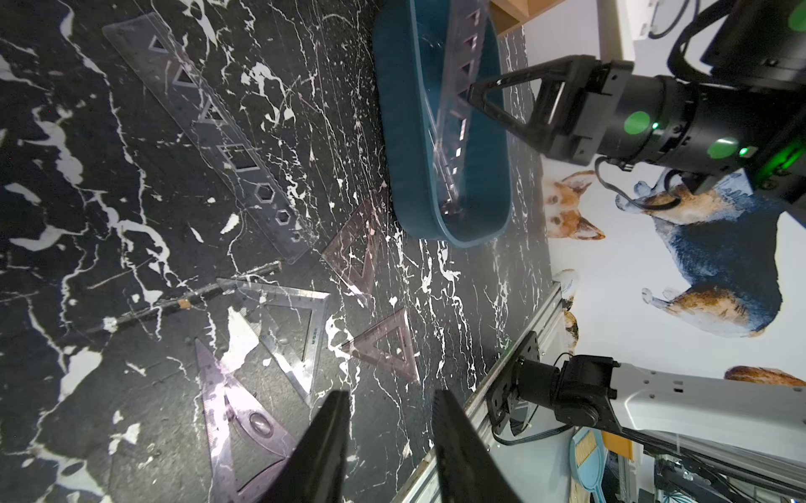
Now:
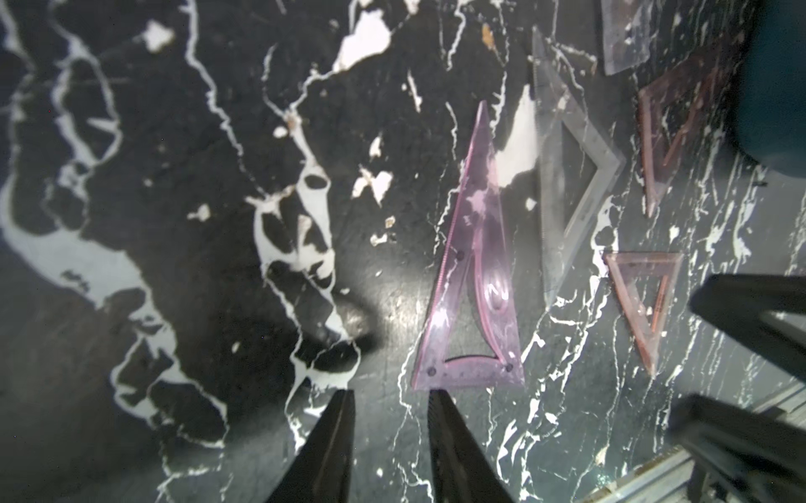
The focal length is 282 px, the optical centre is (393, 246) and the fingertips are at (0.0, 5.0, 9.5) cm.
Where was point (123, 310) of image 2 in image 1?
out of view
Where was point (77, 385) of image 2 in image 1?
out of view
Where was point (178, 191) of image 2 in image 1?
out of view
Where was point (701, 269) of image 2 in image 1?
[426, 304]
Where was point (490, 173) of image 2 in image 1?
[223, 369]
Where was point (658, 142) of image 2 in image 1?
[351, 269]
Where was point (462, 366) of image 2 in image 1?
[256, 483]
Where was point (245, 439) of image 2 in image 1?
out of view
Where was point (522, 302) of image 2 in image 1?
[288, 415]
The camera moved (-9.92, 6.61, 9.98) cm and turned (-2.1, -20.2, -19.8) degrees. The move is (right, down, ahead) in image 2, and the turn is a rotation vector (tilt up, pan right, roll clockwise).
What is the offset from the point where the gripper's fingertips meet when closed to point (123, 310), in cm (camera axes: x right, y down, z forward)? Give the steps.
In image 1: out of view, so can't triangulate
Estimated depth ≈ 7.8 cm
Right of the camera = (x - centre x) * depth / focal length = (123 - 393) * 7.8 / 282 = -7.5 cm
Down from the camera = (y - centre y) * depth / focal length = (310 - 246) * 7.8 / 282 = 1.8 cm
Offset = (right, down, depth) - fingertips = (-7.5, 1.8, 7.8) - (0.0, 5.0, 9.5) = (-7.5, -3.2, -1.7) cm
Would the fingertips close on that exact spot? no
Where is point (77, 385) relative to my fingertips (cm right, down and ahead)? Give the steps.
In image 1: out of view, so can't triangulate
Estimated depth ≈ 7.7 cm
Right of the camera ≈ -8.7 cm
Down from the camera ≈ 3.6 cm
Offset = (right, down, depth) - fingertips = (-8.7, 3.6, 7.7) - (0.0, 5.0, 9.5) = (-8.7, -1.4, -1.8) cm
Would the fingertips close on that exact spot? no
